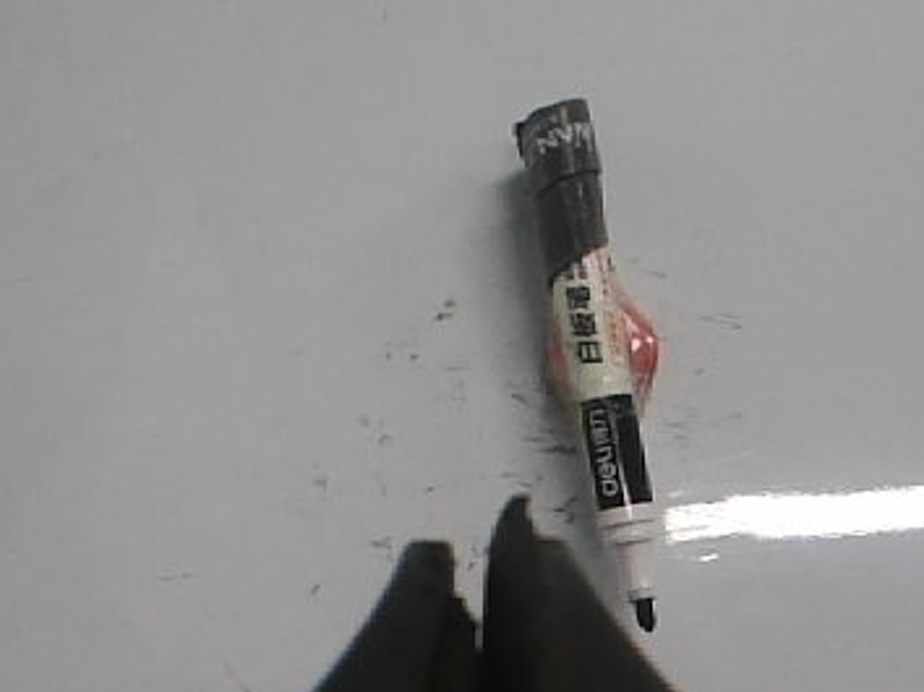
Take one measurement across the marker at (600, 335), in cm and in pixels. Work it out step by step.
Real size ≈ 13.6 cm
Edge pixels: (565, 103), (646, 627)
Apparent size = √((646 − 565)² + (627 − 103)²) = 530 px
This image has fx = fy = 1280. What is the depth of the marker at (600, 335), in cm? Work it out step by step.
Distance from the camera = focal length × real size / apparent size = 1280 × 13.6 / 530 = 32.8 cm
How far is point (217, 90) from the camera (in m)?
0.374
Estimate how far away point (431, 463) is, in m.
0.348
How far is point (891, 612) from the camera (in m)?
0.332
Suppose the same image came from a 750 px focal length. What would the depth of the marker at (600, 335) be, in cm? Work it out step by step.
Distance from the camera = focal length × real size / apparent size = 750 × 13.6 / 530 = 19.2 cm
